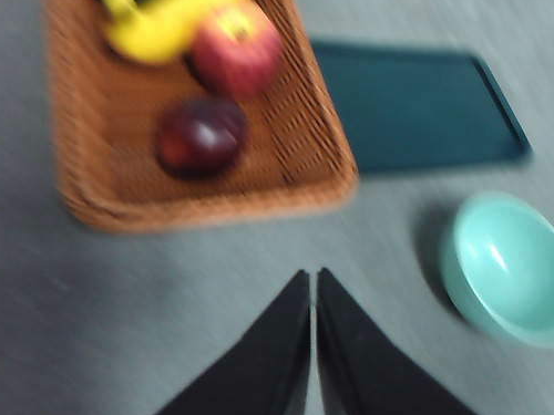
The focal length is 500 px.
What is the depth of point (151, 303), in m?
0.330
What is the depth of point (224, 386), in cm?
7.5
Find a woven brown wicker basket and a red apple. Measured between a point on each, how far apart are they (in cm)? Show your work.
Woven brown wicker basket: pixel (295, 168), depth ≈ 40.5 cm
Red apple: pixel (237, 41), depth ≈ 37.6 cm
Difference in the image plane ≈ 10.4 cm
Depth difference = 40.5 − 37.6 = 2.9 cm
Straight-line distance = √(difference in the image plane² + depth difference²) = √(10.4² + 2.9²) = 10.8 cm
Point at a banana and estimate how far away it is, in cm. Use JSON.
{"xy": [152, 32], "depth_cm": 36.3}
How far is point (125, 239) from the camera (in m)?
0.344
